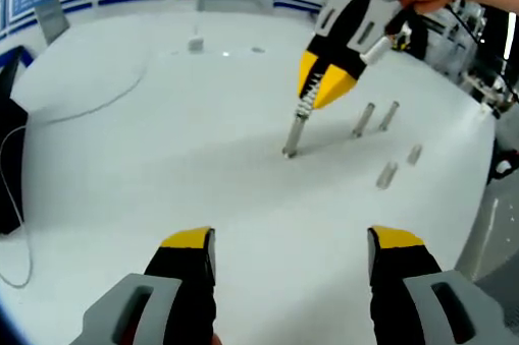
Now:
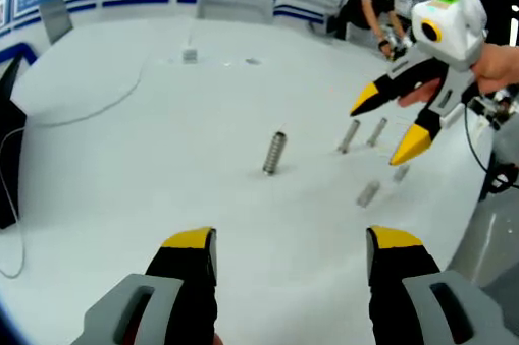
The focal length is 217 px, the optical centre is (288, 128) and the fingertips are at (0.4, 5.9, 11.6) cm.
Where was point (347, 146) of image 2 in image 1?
[362, 129]
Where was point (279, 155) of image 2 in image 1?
[299, 137]
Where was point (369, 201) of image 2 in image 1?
[389, 182]
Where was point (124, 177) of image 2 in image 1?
[131, 172]
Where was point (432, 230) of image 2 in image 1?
[445, 213]
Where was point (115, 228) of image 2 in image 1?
[120, 227]
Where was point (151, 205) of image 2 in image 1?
[159, 199]
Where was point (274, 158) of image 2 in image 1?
[294, 140]
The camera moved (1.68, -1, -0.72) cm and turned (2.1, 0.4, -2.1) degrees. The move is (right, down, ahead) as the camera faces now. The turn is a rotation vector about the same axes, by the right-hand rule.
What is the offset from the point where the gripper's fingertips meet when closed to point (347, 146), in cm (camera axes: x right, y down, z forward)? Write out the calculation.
Match in image 1: (362, 129)
Lens distortion: too large to triangulate
Depth by eye ≈ 32.3 cm
Right of the camera ≈ 9.0 cm
Down from the camera ≈ 2.6 cm
From the fingertips = (right, down, depth) - fingertips = (9.0, 2.6, 32.3) - (0.4, 5.9, 11.6) = (8.6, -3.3, 20.7) cm
Between the fingers? no
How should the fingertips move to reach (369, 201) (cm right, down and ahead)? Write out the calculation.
Match in image 1: (389, 182)
Lens distortion: too large to triangulate
Depth by eye ≈ 25.3 cm
Right of the camera ≈ 10.4 cm
Down from the camera ≈ 9.3 cm
From the fingertips = (right, down, depth) - fingertips = (10.4, 9.3, 25.3) - (0.4, 5.9, 11.6) = (10.0, 3.4, 13.7) cm
Between the fingers? no
